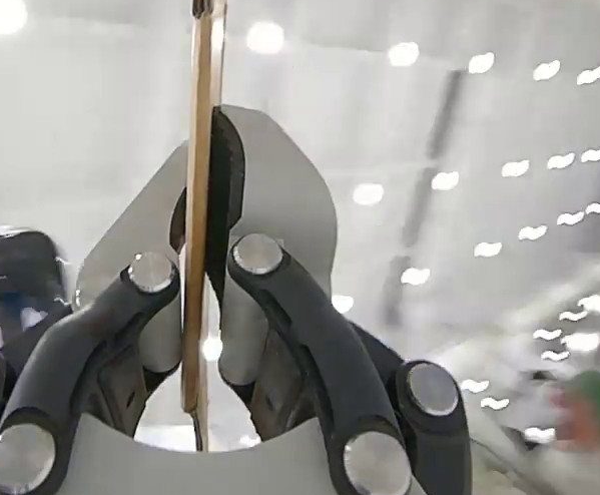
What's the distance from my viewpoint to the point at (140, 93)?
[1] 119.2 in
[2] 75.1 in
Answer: [1]
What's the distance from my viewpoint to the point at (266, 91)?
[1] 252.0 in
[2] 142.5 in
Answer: [2]
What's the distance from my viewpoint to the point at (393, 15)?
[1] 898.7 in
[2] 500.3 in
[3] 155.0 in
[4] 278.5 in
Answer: [3]
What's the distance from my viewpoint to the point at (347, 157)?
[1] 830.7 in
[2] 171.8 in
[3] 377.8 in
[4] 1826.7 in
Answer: [2]
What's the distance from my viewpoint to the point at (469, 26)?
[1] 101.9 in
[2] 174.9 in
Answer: [2]
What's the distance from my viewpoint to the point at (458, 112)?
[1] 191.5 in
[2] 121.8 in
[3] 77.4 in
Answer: [1]
